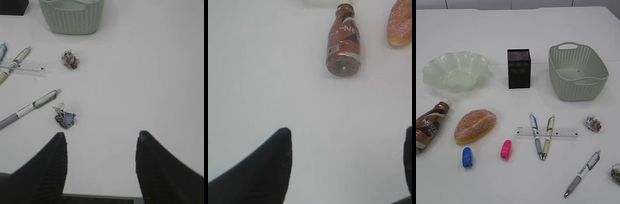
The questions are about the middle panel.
Operator: Relative to my fingertips, how far to the side is the coffee at (343, 48)?
Robot: left 0.3 cm
Operator: The coffee at (343, 48) — how far ahead of the fingertips along the approach axis?
Robot: 28.1 cm
